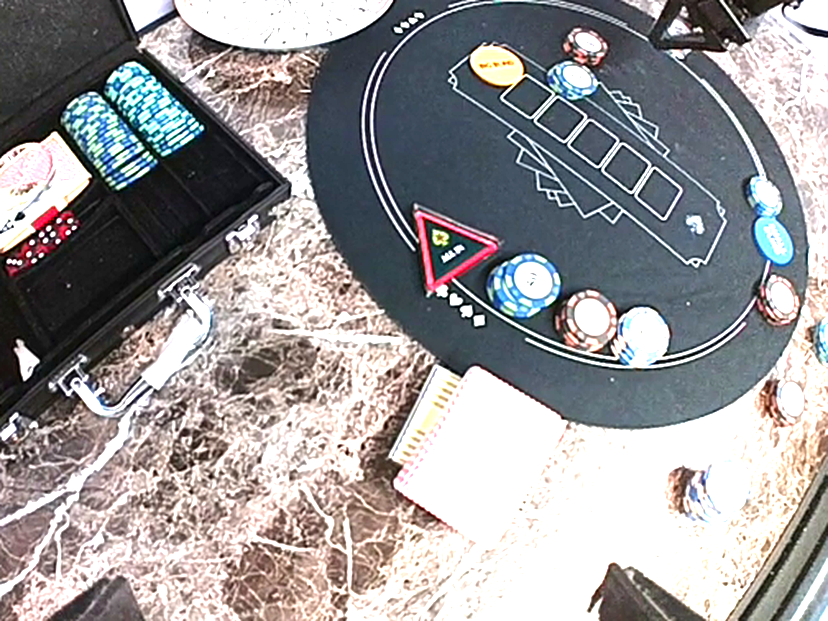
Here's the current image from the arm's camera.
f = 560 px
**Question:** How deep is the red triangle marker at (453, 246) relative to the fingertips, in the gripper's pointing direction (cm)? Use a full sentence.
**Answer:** To be level with the red triangle marker at (453, 246), the gripper must still advance 32 centimetres.

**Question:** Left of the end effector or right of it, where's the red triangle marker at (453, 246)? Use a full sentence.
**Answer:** Measured against the claw, the red triangle marker at (453, 246) lies right.

